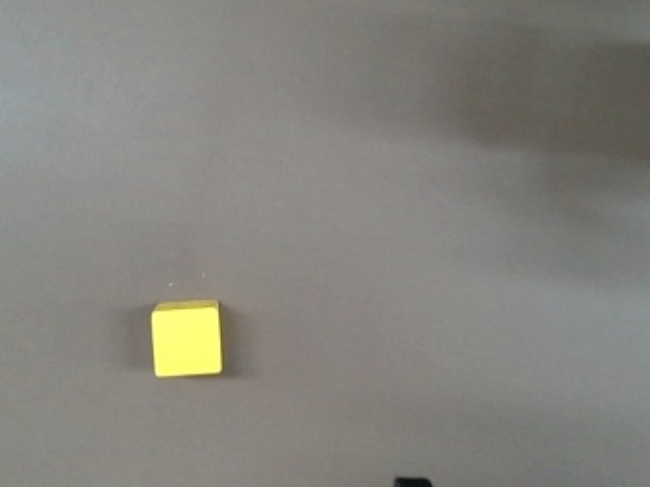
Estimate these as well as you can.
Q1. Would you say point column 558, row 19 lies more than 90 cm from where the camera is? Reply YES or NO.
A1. NO

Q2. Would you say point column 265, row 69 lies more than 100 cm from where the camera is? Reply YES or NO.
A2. NO

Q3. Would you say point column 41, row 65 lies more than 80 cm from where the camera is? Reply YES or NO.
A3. NO

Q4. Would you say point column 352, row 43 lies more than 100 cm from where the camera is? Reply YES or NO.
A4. NO

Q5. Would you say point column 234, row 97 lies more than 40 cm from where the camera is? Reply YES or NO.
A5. YES

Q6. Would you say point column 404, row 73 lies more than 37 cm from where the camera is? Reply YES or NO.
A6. YES

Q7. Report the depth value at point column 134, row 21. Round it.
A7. The camera depth at point column 134, row 21 is 55 cm.

